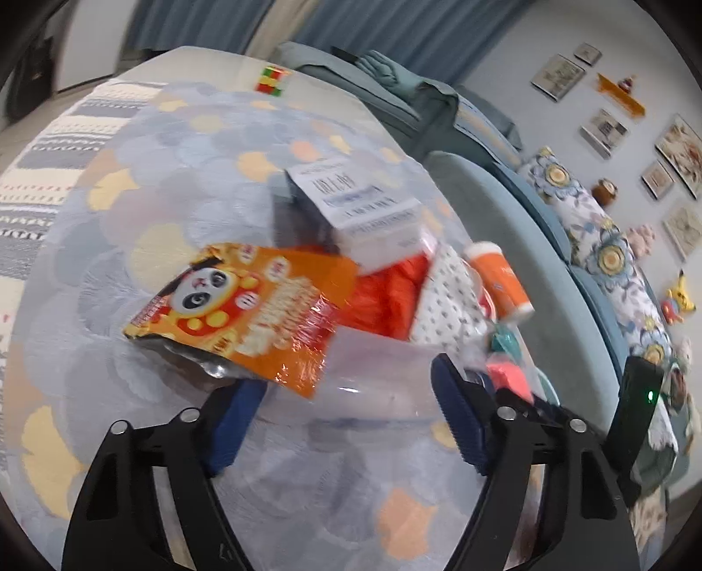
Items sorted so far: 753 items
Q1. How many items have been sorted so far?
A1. So far, 753 items have been sorted.

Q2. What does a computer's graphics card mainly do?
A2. Renders images for the display

Q3. Where along the depth axis is the white box located at (364, 215), counting from the camera, in mm?
A3. Maybe 139 millimeters.

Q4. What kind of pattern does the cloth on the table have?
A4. It has overlapping rounded shapes in grey-blue, yellow and peach.

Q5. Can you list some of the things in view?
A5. Snack packet, white box, clear container, table, sofa, cushions, framed pictures, puzzle cube

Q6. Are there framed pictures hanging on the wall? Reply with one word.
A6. Yes

